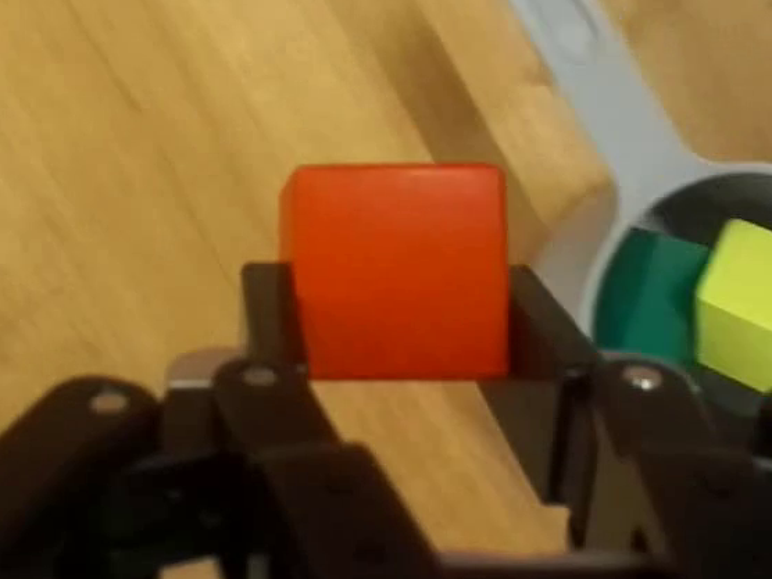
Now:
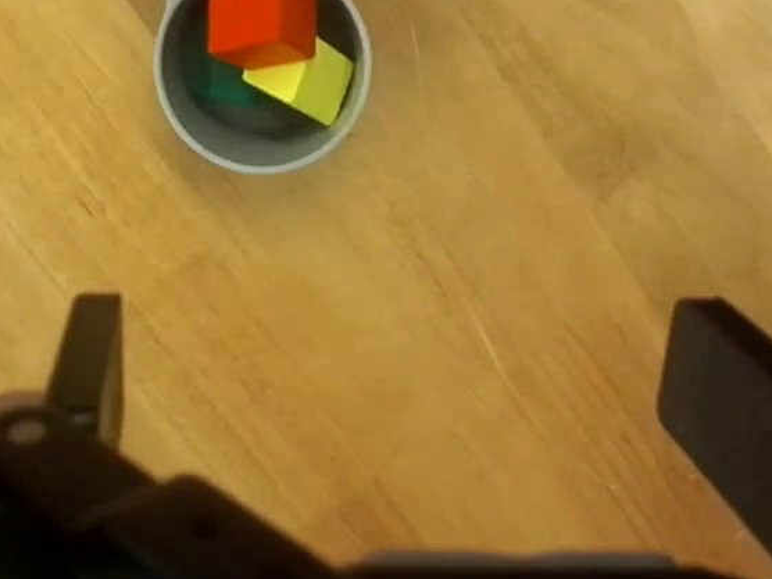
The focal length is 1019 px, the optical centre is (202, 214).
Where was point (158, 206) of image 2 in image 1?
[467, 512]
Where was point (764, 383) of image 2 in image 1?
on the gripper
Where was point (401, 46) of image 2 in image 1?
out of view
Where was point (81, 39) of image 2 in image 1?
hidden
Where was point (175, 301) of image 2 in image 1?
out of view
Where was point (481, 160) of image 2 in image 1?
out of view
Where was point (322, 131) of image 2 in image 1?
out of view
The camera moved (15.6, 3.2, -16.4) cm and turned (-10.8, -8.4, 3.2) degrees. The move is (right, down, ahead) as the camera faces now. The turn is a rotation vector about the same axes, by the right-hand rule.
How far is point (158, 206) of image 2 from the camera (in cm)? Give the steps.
Match in image 1: (467, 512)
Lens distortion: small
Corrected for the turn = (467, 512) rotated by (10.8, 8.4, -3.2) degrees = (633, 302)
Parallax in x = 633 - 158 = 475 px
Pixels from centre = 633 - 202 = 431 px
Depth = (focal length * move right - pixels from centre * move ahead) / parallax = (1019 * 15.6 - 431 * (-16.4)) / 475 = (15896.4 - (-7068.4)) / 475 = 22964.8 / 475 = 48.3 cm
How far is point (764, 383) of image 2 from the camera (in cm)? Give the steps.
Match in image 1: it moves with the camera, so can't triangulate
Estimated depth: about 13.2 cm
